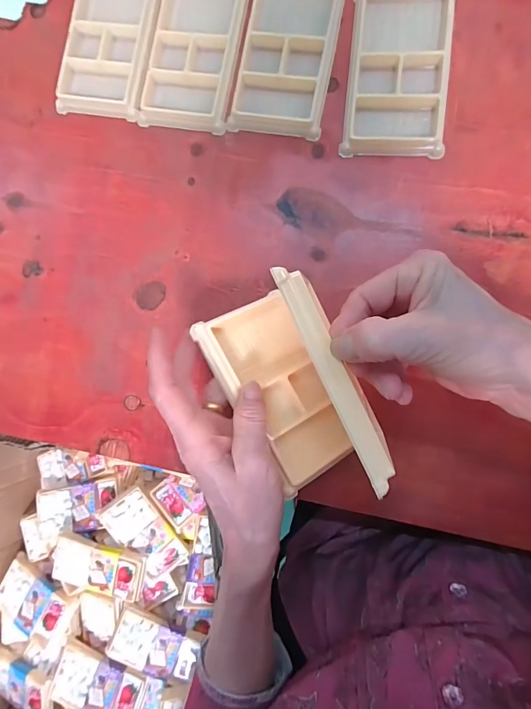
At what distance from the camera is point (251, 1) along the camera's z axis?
0.318 metres

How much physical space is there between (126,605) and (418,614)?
1.445 feet

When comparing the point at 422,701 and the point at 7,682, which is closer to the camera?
the point at 422,701

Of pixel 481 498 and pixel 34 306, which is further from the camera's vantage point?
pixel 34 306

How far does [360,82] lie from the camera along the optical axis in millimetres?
304

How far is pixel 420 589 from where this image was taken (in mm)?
303

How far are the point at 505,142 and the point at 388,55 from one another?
11.3cm

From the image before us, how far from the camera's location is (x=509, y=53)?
0.291m

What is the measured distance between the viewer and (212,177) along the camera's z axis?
0.327m

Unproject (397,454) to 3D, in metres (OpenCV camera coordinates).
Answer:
(0.104, 0.078, 0.291)

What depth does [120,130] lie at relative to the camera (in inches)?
13.53

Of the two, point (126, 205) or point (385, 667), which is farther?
point (126, 205)

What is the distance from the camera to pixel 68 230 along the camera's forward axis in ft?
1.151

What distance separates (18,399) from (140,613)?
0.393 metres

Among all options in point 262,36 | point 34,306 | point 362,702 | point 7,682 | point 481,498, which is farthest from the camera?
point 7,682

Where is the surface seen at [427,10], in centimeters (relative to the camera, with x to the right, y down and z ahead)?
(13.1, -27.6, 29.9)

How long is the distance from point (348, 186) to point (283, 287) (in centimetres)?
15.9

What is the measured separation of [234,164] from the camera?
323 mm

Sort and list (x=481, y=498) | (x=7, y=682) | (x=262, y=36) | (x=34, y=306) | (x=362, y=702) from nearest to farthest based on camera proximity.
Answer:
(x=362, y=702)
(x=481, y=498)
(x=262, y=36)
(x=34, y=306)
(x=7, y=682)

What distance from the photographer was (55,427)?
1.133 feet

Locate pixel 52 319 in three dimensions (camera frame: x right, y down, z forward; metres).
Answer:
(-0.194, -0.033, 0.352)

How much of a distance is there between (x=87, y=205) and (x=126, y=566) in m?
0.481

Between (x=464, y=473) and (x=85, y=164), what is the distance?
0.410 meters
